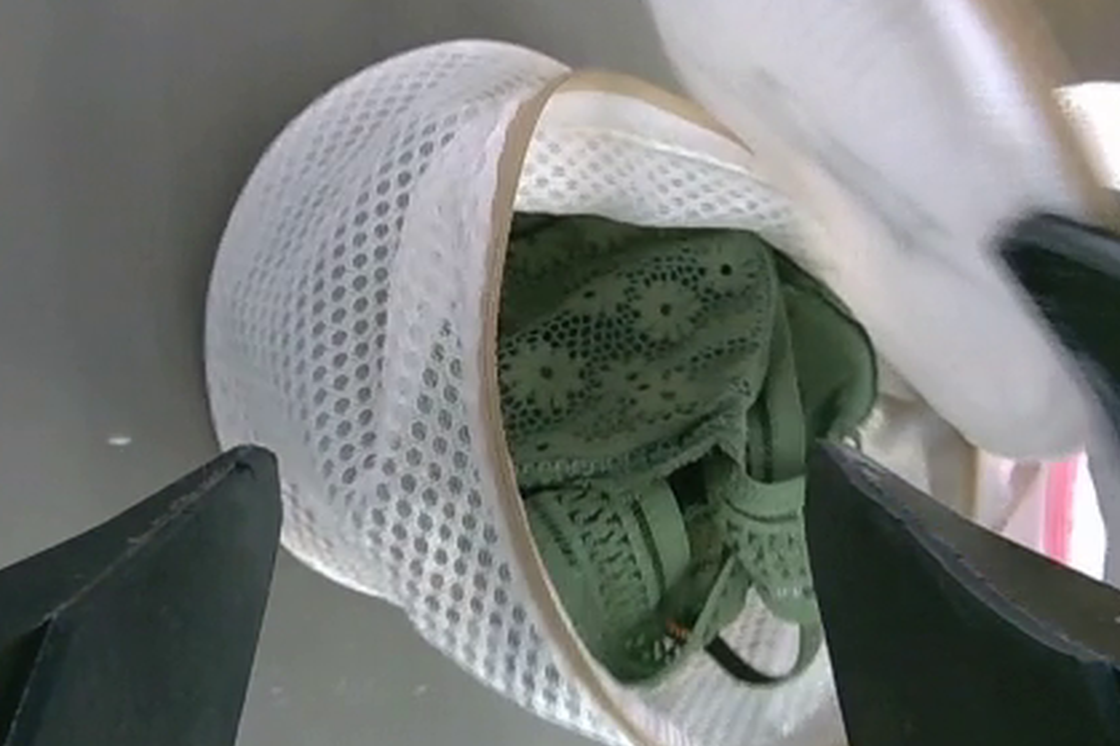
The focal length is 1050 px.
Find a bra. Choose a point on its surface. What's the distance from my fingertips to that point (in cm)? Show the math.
Where the fingertips would meet: pixel (536, 470), depth ~ 14.9 cm
Bra: pixel (648, 389), depth ~ 21.3 cm
Forward = object depth - fingertip depth = 21.3 - 14.9 = 6.4 cm
Right of the fingertips ~ 2.3 cm
Down from the fingertips ~ -0.8 cm
Total distance = sqrt(forward**2 + right**2 + down**2) = sqrt(6.4**2 + 2.3**2 + (-0.8)**2) = 6.8 cm
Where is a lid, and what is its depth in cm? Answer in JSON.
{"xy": [862, 121], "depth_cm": 18.3}
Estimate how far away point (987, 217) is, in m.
0.170
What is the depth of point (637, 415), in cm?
21.0
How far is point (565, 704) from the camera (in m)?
0.184
